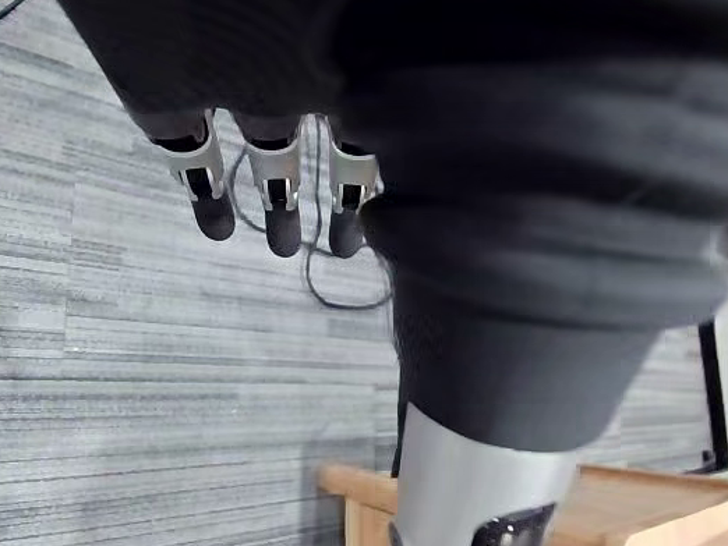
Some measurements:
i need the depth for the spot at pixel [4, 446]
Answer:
45.7 centimetres
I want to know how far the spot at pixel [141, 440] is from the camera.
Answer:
52.5 centimetres
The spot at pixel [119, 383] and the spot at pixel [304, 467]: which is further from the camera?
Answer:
The spot at pixel [304, 467]
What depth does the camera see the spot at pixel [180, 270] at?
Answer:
59.5 centimetres
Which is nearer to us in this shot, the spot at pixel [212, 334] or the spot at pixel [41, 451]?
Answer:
The spot at pixel [41, 451]
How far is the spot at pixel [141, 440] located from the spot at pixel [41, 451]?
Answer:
10.3 centimetres
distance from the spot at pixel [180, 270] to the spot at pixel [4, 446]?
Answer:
28.0 centimetres
